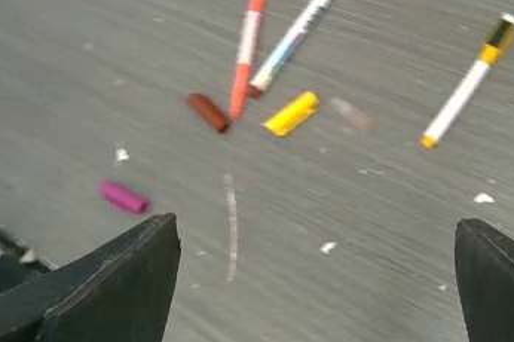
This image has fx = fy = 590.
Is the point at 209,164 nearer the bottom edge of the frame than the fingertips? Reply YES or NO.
NO.
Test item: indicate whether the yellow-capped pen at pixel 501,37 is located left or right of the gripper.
Right.
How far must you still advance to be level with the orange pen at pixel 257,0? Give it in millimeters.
328 mm.
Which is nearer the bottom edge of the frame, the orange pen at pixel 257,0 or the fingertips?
The fingertips.
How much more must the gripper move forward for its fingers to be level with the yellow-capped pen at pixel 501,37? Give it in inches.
9.5 in.
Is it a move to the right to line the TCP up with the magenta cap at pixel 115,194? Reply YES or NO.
NO.
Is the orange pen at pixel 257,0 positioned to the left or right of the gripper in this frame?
Left.
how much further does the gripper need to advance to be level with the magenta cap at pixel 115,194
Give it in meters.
0.181 m.
